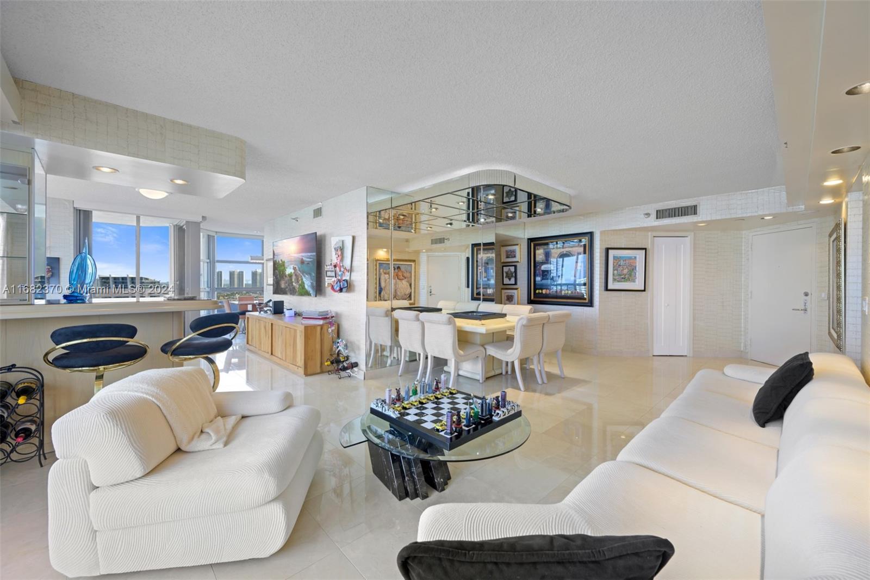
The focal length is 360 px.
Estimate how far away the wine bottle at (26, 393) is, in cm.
249.2
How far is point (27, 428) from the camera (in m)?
2.471
